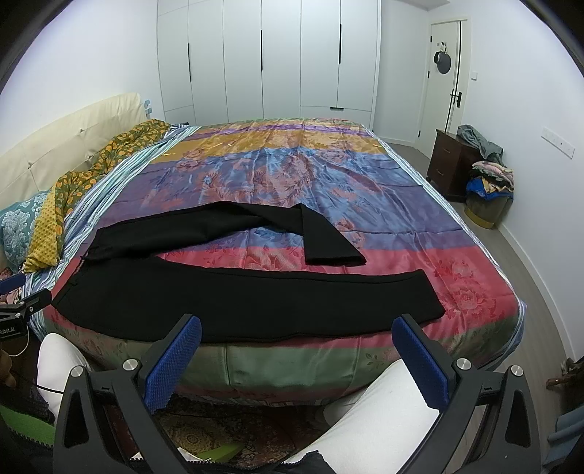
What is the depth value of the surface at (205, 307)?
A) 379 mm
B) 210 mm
A
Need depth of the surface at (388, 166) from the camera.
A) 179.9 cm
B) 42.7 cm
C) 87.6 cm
C
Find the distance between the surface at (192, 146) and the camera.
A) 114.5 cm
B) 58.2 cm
A
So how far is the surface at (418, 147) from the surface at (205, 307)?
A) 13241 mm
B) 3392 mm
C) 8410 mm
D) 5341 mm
B
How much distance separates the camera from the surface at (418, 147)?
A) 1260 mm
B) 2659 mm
B
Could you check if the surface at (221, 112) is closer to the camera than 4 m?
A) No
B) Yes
B
